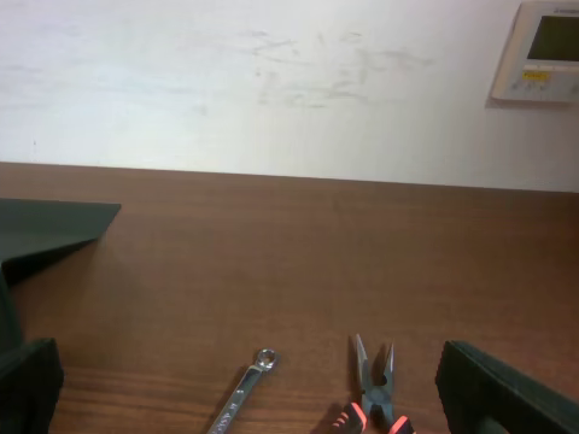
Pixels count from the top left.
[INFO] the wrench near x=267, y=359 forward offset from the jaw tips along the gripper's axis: 162 millimeters
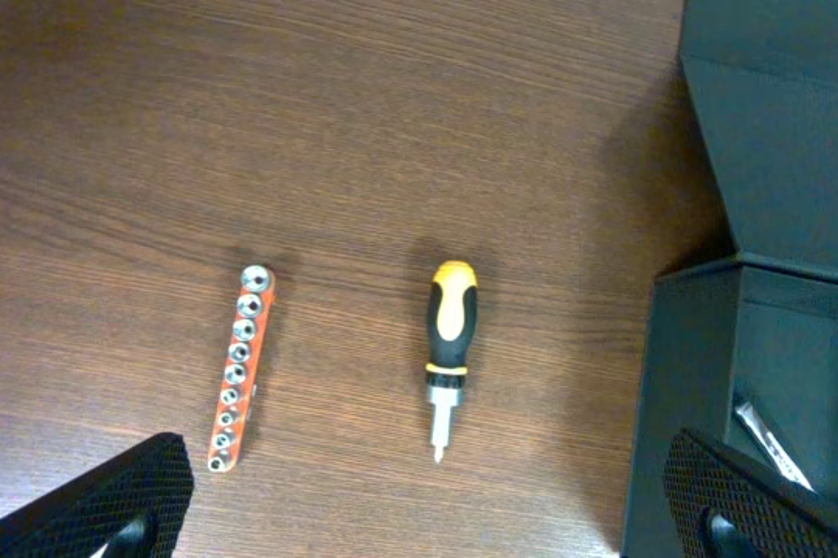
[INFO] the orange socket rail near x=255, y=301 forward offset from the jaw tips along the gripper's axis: 188 millimeters
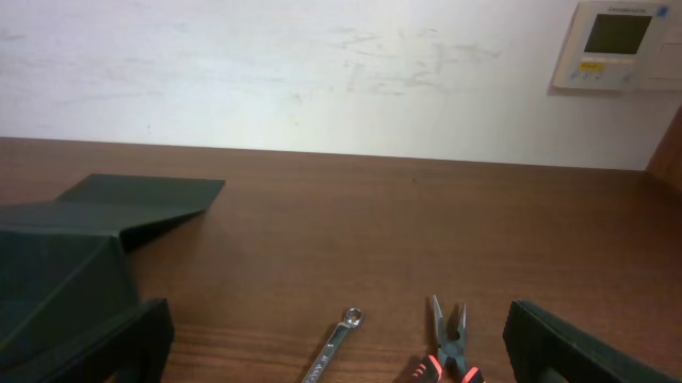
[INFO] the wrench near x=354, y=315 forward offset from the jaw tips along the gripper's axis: 165 millimeters
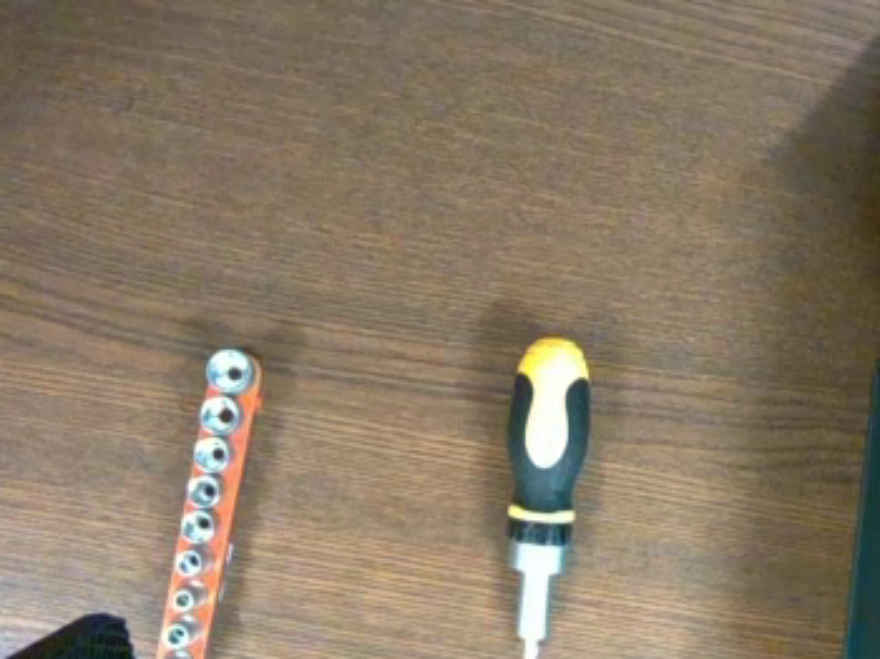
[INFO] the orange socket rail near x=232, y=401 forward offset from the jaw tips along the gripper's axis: 187 millimeters
